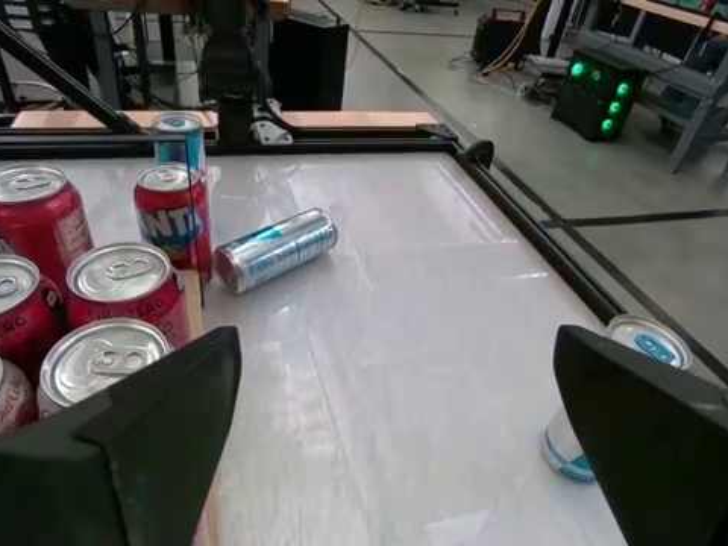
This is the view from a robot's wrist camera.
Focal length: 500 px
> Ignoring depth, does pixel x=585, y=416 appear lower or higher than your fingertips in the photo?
lower
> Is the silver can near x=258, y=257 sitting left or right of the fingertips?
left
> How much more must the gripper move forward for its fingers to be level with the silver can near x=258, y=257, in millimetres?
374
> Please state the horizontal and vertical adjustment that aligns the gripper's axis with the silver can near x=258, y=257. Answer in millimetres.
left: 104; down: 104
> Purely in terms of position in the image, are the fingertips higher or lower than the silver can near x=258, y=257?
lower
